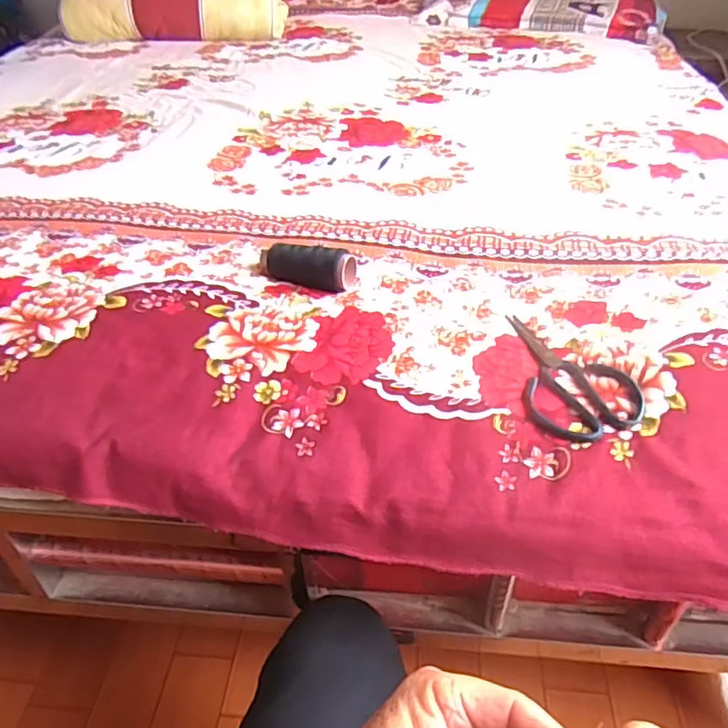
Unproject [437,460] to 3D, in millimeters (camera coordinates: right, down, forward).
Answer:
(64, 85, 525)

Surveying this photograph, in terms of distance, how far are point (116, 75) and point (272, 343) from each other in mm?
1146

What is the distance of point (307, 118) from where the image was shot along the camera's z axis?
1160 mm

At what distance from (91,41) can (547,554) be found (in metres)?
1.759

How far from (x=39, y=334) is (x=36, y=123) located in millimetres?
787

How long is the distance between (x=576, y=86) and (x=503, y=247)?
758 mm

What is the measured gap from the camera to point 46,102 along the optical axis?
1.299m

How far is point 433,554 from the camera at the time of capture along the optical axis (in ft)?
1.656

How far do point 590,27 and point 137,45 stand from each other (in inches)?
48.20

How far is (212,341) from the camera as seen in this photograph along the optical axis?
1.997 feet

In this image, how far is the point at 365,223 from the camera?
0.813m

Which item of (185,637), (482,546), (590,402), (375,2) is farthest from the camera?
(375,2)

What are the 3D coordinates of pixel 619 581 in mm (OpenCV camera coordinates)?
(207, 177, 485)

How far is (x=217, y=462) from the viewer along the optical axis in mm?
531

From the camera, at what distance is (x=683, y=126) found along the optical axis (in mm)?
1116

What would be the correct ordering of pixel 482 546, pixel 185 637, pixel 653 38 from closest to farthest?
pixel 482 546
pixel 185 637
pixel 653 38

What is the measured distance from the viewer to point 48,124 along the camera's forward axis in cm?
118.5

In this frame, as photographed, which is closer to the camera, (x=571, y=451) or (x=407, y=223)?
(x=571, y=451)

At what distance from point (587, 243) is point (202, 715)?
879mm

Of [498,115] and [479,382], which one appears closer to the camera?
[479,382]

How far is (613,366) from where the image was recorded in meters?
0.581

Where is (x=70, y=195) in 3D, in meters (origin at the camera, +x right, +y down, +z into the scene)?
(-0.445, -0.255, 0.906)

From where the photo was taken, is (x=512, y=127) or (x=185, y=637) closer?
(x=185, y=637)
